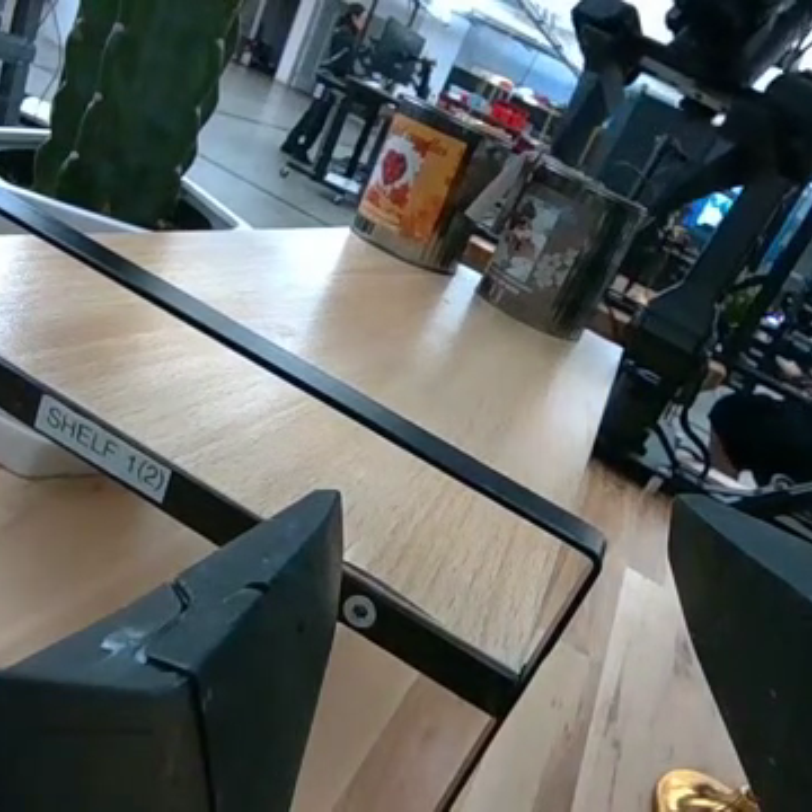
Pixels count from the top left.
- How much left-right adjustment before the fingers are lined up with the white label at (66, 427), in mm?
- left 98 mm
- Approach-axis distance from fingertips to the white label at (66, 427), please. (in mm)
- about 60 mm
